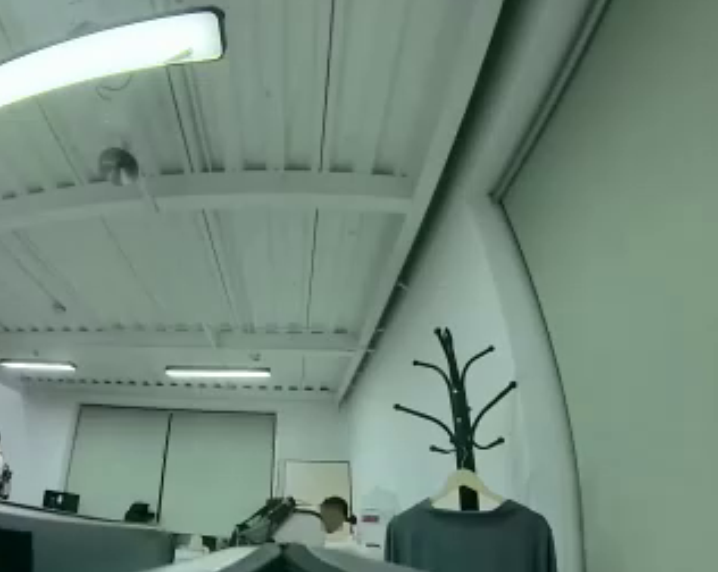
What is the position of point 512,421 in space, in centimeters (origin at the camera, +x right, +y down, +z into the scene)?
(60.1, 48.5, 120.9)

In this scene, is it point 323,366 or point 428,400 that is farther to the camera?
point 323,366

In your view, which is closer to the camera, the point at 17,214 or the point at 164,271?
the point at 17,214

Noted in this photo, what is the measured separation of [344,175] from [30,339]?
401.7 centimetres

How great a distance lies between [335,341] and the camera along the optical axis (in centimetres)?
358.3

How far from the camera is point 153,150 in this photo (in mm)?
1733

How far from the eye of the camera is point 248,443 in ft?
13.757

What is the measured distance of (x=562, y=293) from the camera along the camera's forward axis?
1308mm

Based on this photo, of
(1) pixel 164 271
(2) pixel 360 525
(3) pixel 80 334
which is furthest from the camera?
(3) pixel 80 334

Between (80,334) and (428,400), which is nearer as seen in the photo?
(428,400)

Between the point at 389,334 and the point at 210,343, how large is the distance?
1870mm

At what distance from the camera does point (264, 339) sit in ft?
11.357

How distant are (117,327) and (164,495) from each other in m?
2.445

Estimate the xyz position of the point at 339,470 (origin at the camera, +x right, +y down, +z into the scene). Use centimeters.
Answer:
(-20.1, 239.6, 402.9)

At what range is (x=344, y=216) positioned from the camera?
7.699 ft

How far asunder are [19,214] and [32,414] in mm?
4263

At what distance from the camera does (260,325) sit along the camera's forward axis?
3396 millimetres

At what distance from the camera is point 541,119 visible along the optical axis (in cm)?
143.3

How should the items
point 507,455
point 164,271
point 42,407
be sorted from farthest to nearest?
point 42,407 > point 164,271 > point 507,455

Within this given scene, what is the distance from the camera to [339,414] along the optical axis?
4.553m

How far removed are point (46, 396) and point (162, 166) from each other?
4.749 meters

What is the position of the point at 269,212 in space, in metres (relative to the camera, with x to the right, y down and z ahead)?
(-0.576, -0.500, 2.254)

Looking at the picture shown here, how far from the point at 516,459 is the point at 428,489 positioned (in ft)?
3.139
